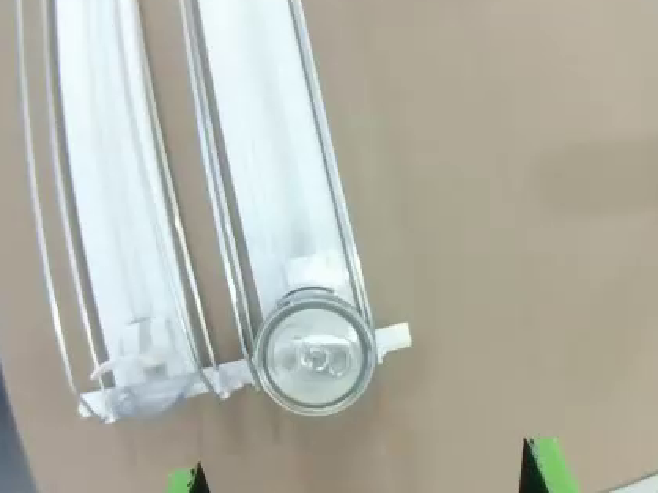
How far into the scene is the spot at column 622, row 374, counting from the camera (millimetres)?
406
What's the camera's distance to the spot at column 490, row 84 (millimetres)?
411
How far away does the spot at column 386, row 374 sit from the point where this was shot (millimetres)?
399
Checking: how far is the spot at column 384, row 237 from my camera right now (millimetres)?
403
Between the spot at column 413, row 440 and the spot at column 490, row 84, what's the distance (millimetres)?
274
